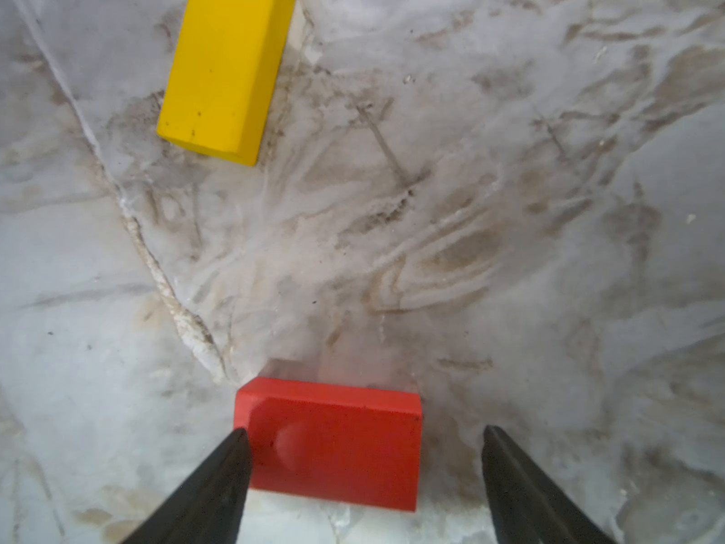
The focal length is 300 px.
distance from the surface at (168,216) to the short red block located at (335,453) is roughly 10 cm
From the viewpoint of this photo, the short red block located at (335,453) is 9 cm away.
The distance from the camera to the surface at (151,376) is 12 cm.
